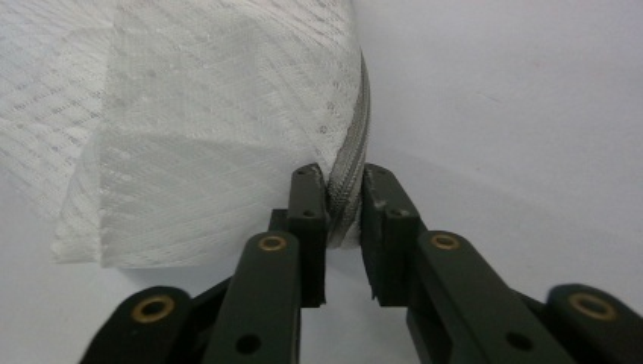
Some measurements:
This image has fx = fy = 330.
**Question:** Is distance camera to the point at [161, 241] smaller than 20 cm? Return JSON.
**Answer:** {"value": true}

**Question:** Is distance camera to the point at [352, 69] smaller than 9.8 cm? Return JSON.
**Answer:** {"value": false}

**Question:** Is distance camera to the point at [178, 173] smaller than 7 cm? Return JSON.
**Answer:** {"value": false}

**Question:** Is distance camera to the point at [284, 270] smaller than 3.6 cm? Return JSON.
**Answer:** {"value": false}

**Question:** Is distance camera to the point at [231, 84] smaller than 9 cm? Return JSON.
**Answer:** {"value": false}

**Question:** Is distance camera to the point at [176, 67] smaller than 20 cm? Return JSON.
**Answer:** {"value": true}

